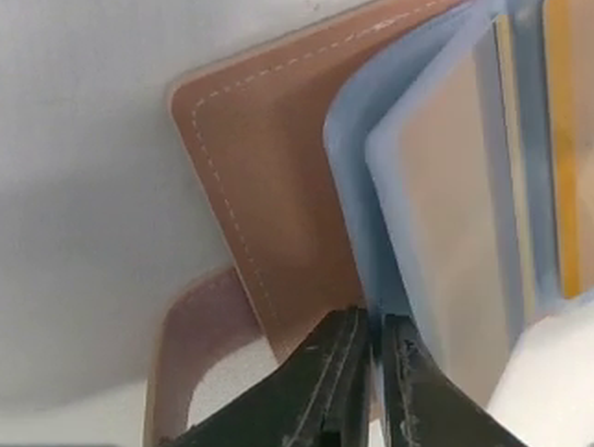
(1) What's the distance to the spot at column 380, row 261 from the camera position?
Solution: 14.8 cm
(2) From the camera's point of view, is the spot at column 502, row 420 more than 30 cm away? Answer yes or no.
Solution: no
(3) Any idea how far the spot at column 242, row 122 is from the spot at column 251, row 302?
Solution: 4.1 cm
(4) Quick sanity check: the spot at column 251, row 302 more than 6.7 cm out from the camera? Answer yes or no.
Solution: yes
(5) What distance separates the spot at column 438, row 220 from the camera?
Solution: 15.2 cm
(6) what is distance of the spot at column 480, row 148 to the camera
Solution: 15.6 cm
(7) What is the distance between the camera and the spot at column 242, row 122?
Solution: 13.9 cm
